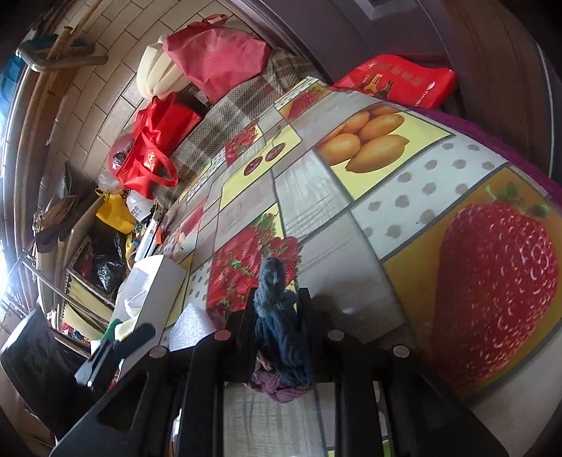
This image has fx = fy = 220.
**closer one? pixel [141, 235] / pixel [418, 242]
[A] pixel [418, 242] [B] pixel [141, 235]**
A

**Is pixel [180, 162] more in the foreground than pixel [137, 350]?
[A] Yes [B] No**
B

**From pixel [186, 276], how far is pixel [418, 242]?
[A] 19 inches [B] 11 inches**
B

**Estimate how far from the lens pixel [402, 133] is.
[A] 17 inches [B] 10 inches [C] 5 inches**
C

